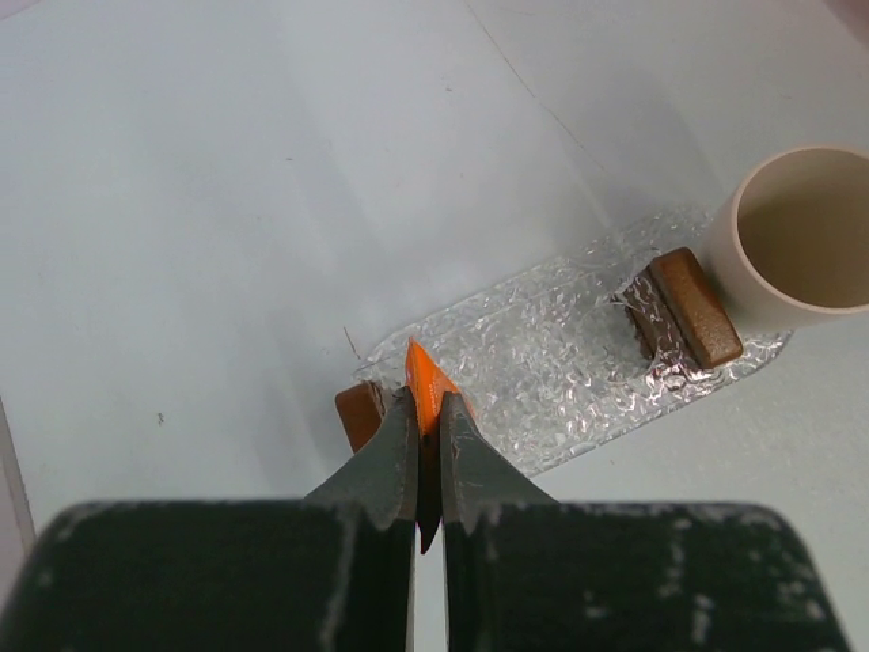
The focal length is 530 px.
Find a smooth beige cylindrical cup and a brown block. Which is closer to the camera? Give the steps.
Smooth beige cylindrical cup: at (785, 245), depth ≈ 28.9 cm
Brown block: at (686, 291), depth ≈ 25.1 cm
Comparison: 25.1 < 28.9
Closer to the camera: brown block
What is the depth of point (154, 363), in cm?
36.0
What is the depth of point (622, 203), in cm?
34.9
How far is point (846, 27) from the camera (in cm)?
35.8
